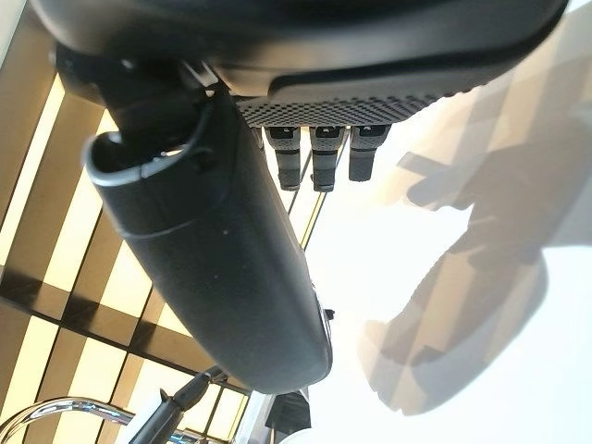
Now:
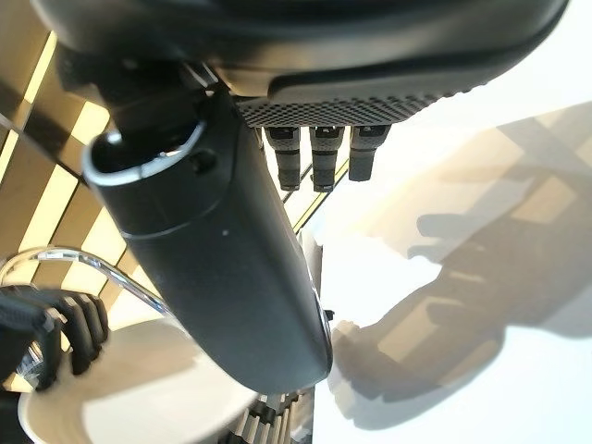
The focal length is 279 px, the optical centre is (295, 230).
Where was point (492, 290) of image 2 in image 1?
[397, 328]
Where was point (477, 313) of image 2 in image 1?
[394, 345]
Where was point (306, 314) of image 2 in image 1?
on the gripper
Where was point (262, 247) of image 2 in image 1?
on the gripper
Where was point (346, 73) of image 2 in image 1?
on the gripper
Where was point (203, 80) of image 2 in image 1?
on the gripper
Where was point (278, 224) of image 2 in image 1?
on the gripper
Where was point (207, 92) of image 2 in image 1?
on the gripper
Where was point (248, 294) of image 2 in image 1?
on the gripper
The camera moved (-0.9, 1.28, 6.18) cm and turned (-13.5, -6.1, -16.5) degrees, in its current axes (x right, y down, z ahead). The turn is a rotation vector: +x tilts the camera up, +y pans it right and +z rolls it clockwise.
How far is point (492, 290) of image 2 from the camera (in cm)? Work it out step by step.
Match in image 1: (397, 328)
Lens distortion: small
Without the rotation = (397, 328) rotated by (13.5, 6.1, 16.5) degrees = (401, 290)
Parallax in x = 401 − 492 = -91 px
Pixels from centre = 401 − 295 = 106 px
Depth = (focal length × move right − pixels from centre × move ahead) ÷ parallax = (279 × (-0.9) − 106 × 6.18) ÷ (-91) = (-251.1 − 655.08) ÷ (-91) = -906.18 ÷ (-91) = 10.0 cm
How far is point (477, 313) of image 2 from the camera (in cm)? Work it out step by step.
Match in image 1: (394, 345)
Lens distortion: small
Without the rotation = (394, 345) rotated by (13.5, 6.1, 16.5) degrees = (393, 303)
Parallax in x = 393 − 477 = -84 px
Pixels from centre = 393 − 295 = 98 px
Depth = (focal length × move right − pixels from centre × move ahead) ÷ parallax = (279 × (-0.9) − 98 × 6.18) ÷ (-84) = (-251.1 − 605.64) ÷ (-84) = -856.74 ÷ (-84) = 10.2 cm
